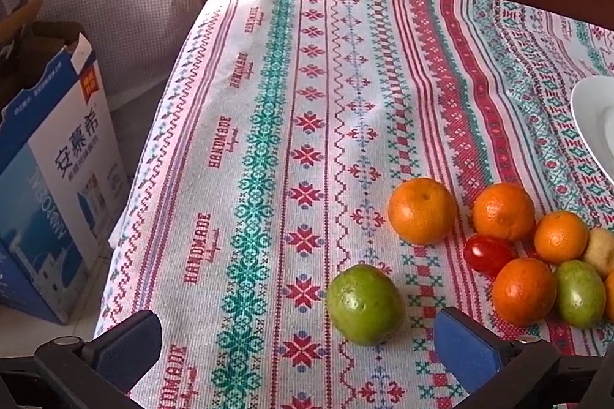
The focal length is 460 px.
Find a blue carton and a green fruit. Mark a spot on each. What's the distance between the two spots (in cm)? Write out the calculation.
Blue carton: pixel (11, 164), depth ≈ 36.5 cm
Green fruit: pixel (365, 305), depth ≈ 17.0 cm
Difference across the image ≈ 30.5 cm
Depth difference = 36.5 − 17.0 = 19.5 cm
Total distance = √(difference across the image² + depth difference²) = √(30.5² + 19.5²) = 36.2 cm
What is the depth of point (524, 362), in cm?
8.2
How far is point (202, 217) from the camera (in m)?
0.22
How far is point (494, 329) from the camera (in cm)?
19.5
